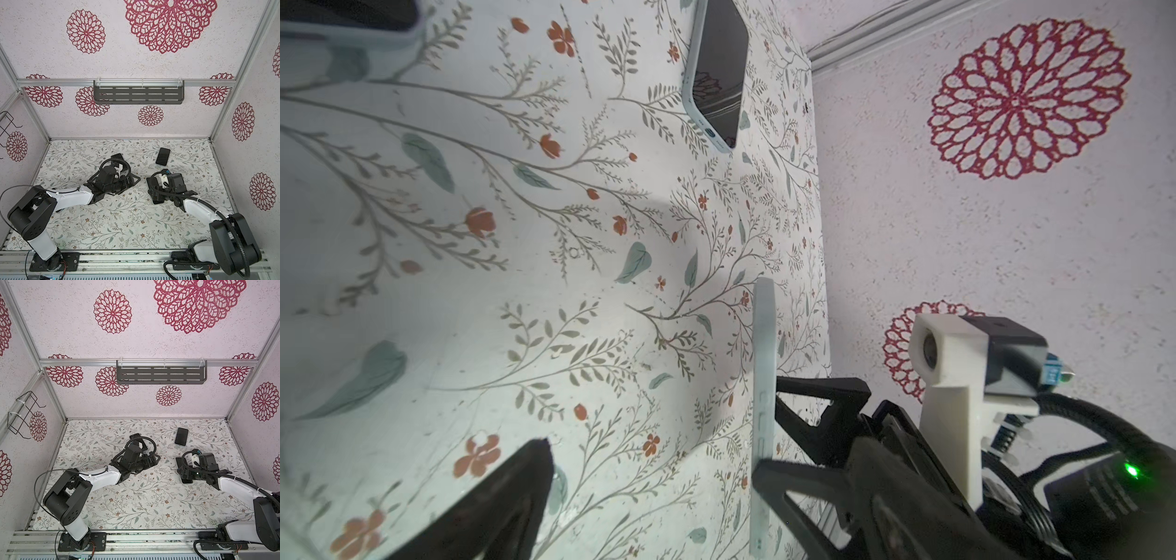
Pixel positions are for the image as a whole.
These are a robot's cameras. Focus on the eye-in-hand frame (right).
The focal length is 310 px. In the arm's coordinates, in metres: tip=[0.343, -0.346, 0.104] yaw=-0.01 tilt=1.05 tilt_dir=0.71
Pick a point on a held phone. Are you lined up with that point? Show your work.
Held phone: at (764, 388)
Where the gripper would land, going straight down: (534, 408)
Gap right in the image: about 0.066 m
Gap up in the image: about 0.008 m
Image right, in the arm's axes = (cos(yaw), sin(yaw)) = (cos(-0.01), sin(-0.01)) = (1.000, -0.010)
Image up, in the arm's axes = (-sin(yaw), cos(yaw)) = (0.010, 1.000)
Move = gap right * image right + gap up * image up = 0.066 * (1.000, -0.010) + 0.008 * (0.010, 1.000) = (0.066, 0.007) m
Goal = tip + move = (0.343, -0.346) + (0.066, 0.007) = (0.409, -0.339) m
Distance to move = sqrt(0.066^2 + 0.007^2) = 0.066 m
Lined up (within 0.02 m)? 0.066 >= 0.02, so no
